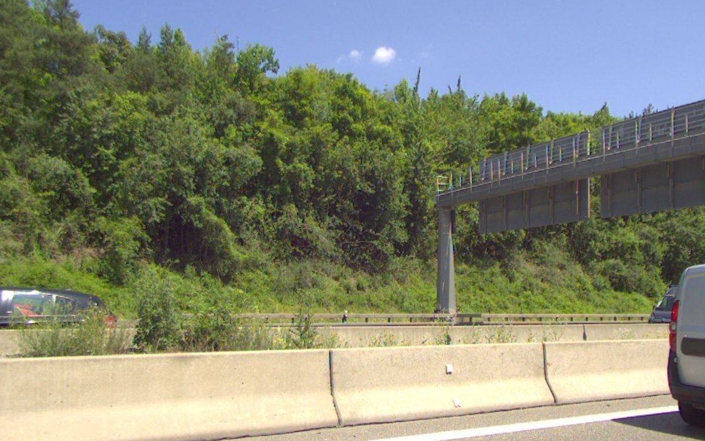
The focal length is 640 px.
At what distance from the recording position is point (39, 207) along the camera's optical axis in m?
33.8

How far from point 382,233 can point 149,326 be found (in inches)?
1383

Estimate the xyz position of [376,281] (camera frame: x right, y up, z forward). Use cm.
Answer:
(150, -377, 4146)

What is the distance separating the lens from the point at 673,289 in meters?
7.12

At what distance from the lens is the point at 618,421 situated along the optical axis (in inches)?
297

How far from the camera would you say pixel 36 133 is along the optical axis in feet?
118

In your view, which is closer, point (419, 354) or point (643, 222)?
point (419, 354)

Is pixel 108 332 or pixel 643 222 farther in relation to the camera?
pixel 643 222

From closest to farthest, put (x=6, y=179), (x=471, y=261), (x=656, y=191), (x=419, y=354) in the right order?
(x=419, y=354), (x=656, y=191), (x=6, y=179), (x=471, y=261)

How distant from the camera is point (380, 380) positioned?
297 inches

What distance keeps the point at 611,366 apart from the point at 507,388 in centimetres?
234

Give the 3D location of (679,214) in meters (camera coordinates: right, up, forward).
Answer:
(28.05, 0.35, 57.26)

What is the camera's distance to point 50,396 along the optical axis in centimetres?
556

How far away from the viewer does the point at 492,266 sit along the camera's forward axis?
155 ft

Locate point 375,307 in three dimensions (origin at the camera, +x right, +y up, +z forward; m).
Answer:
(1.30, -4.73, 36.29)

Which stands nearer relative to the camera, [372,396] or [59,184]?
[372,396]

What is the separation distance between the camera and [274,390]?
6.77 meters

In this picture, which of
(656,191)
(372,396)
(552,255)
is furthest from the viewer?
(552,255)

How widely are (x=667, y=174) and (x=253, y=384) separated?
82.7 feet

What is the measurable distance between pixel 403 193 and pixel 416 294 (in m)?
7.34

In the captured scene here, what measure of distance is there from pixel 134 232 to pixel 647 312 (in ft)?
94.2

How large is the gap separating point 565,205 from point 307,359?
87.4 ft

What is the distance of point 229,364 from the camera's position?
6.56m
